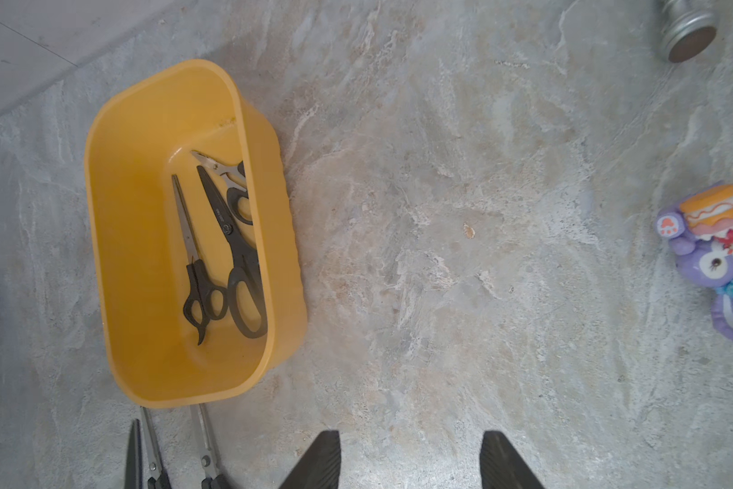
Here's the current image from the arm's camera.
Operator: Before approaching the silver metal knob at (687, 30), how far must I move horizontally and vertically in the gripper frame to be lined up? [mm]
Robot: Right by 173 mm, up by 129 mm
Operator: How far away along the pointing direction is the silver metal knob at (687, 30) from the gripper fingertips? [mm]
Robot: Approx. 173 mm
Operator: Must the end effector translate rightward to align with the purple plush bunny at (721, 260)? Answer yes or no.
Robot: Yes
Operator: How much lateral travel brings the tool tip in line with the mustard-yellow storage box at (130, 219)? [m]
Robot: Left by 0.269 m
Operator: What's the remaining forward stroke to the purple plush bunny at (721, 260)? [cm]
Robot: Approx. 10.6 cm
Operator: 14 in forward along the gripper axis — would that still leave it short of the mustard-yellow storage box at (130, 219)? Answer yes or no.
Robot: No
